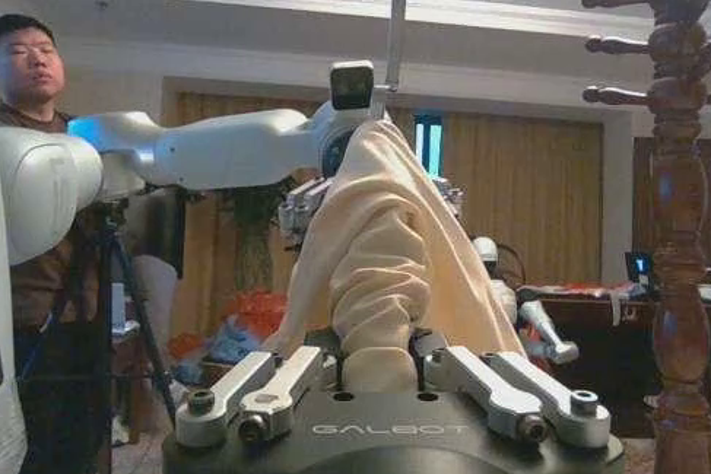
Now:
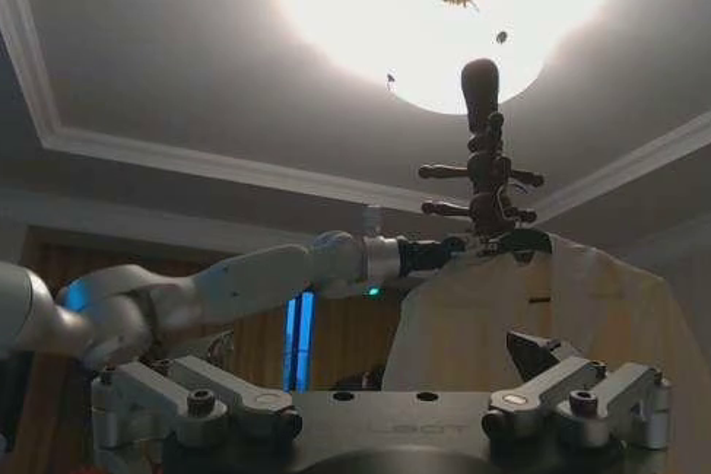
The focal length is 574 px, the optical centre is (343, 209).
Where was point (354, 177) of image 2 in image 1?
[486, 0]
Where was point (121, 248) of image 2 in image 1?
[255, 93]
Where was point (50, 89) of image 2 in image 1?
out of view
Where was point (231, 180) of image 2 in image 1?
[353, 15]
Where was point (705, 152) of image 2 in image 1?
out of view
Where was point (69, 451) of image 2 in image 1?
[228, 278]
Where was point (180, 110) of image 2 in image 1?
out of view
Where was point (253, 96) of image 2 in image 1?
out of view
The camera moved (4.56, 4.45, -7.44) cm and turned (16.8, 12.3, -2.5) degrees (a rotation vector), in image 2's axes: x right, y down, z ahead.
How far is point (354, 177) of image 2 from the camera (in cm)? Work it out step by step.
Same point in image 1: (486, 0)
Lens distortion: small
Without the rotation = (486, 0) rotated by (-16.8, -12.3, 2.5) degrees = (359, 184)
Shift in y = 184 - 177 = 7 px, too small to triangulate
Depth ~ 399.2 cm
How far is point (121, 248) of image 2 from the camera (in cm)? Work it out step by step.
Same point in image 1: (255, 93)
Lens distortion: small
Without the rotation = (255, 93) rotated by (-16.8, -12.3, 2.5) degrees = (126, 255)
Shift in y = 255 - 248 = 7 px, too small to triangulate
Depth ~ 470.0 cm
